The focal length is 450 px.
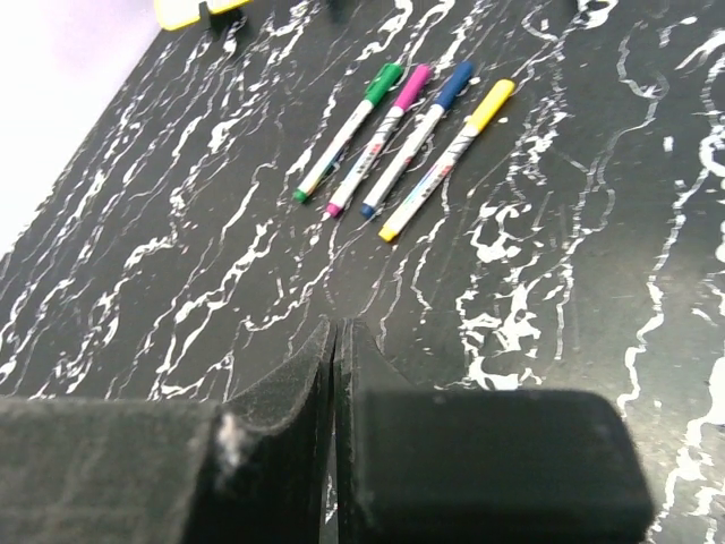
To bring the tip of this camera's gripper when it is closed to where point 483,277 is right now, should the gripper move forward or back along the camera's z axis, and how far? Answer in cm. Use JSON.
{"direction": "forward", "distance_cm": 12.4}

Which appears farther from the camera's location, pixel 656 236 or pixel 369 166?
pixel 369 166

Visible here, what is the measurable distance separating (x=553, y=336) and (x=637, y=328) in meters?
0.040

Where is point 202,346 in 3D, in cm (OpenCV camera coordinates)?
(-12.7, 5.5, 34.9)

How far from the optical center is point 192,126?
483 mm

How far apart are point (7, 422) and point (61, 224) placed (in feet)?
1.950

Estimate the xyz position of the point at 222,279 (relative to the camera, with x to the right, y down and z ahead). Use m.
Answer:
(-0.116, 0.003, 0.369)

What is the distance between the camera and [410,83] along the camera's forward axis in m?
0.351

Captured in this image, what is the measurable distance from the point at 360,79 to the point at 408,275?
0.202 m

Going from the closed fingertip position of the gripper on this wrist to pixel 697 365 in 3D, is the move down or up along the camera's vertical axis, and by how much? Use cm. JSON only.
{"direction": "down", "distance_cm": 2.6}

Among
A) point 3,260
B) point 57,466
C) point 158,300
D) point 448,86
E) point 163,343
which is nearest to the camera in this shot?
point 57,466

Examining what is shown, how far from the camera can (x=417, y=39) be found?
1.259ft

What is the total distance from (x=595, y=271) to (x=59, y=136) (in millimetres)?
658

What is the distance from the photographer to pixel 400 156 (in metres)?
0.326

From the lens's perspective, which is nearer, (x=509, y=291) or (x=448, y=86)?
(x=509, y=291)

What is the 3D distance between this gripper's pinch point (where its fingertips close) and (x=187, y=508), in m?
0.113

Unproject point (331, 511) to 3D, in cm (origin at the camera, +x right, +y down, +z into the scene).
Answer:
(-1.9, 13.6, 25.7)

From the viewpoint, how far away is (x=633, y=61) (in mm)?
287

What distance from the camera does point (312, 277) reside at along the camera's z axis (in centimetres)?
33.0

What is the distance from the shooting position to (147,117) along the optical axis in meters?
0.535

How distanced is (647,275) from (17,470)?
0.269 m

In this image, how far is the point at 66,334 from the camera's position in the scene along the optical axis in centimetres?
43.2

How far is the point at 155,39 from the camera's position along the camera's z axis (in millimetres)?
615

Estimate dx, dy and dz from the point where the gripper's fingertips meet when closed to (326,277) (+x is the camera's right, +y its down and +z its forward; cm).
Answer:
(-1.8, -1.6, 17.5)

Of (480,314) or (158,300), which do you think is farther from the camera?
(158,300)

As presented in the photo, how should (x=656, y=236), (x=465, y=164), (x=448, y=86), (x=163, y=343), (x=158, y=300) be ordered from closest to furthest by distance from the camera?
(x=656, y=236), (x=465, y=164), (x=448, y=86), (x=163, y=343), (x=158, y=300)
